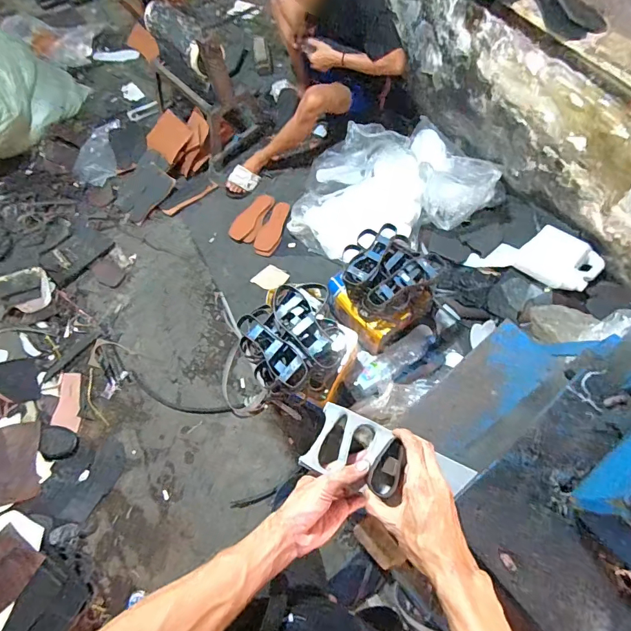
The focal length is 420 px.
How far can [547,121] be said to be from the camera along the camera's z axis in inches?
51.94

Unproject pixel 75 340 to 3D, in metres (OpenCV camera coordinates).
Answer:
(-0.900, 0.094, 1.572)

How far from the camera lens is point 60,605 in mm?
1102

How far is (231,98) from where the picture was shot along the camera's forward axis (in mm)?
1661

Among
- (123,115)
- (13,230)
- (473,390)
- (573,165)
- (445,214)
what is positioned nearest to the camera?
(473,390)

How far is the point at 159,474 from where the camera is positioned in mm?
1381

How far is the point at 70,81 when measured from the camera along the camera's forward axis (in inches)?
80.65

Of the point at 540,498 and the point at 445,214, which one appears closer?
the point at 540,498

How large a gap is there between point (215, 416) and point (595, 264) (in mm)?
1360

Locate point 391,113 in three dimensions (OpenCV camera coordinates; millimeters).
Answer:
(326, -871, 1817)

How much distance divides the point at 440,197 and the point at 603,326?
0.66 metres

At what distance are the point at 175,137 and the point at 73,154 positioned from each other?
607 mm

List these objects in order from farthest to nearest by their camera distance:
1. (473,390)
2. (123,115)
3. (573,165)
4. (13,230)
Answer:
1. (123,115)
2. (13,230)
3. (573,165)
4. (473,390)

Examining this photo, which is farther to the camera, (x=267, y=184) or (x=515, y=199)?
(x=267, y=184)

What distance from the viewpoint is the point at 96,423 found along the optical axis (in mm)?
1450

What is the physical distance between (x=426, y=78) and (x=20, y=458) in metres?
1.99

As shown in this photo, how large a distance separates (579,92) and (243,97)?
3.905ft

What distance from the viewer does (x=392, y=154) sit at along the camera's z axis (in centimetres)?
158.1

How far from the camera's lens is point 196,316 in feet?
5.29

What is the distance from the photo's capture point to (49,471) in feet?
4.45

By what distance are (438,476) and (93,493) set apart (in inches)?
49.77

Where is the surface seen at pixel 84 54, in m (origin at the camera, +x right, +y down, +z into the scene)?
(-1.194, -1.351, 2.165)

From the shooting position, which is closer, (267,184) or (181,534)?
(181,534)
